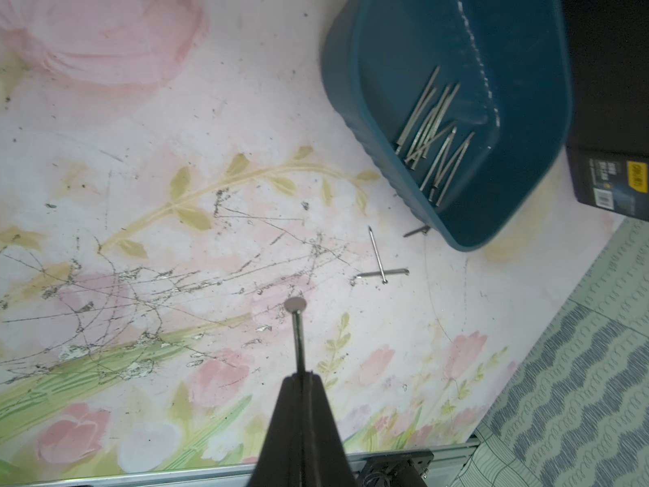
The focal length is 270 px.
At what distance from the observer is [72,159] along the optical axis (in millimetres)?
160

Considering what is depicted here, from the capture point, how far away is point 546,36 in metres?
0.23

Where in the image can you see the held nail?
[298, 337]

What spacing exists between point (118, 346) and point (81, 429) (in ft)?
0.29

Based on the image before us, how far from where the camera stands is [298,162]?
0.23 meters

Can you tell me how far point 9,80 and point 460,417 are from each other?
2.613ft

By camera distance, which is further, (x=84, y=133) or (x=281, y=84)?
(x=281, y=84)

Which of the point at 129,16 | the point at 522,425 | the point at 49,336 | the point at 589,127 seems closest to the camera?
the point at 129,16

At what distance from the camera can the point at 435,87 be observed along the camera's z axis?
26.7 centimetres

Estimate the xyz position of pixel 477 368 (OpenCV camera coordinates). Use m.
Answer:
(0.292, 0.226, 0.564)

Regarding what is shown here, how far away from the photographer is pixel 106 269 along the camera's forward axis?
0.19 meters

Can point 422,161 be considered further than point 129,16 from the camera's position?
Yes

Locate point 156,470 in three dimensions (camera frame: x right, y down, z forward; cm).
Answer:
(-18.4, 23.2, 28.7)

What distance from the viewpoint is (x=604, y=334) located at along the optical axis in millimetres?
640

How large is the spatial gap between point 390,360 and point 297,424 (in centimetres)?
37.8

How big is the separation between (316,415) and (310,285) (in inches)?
8.53

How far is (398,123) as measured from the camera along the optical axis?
26.4 centimetres

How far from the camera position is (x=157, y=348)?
23.6 centimetres
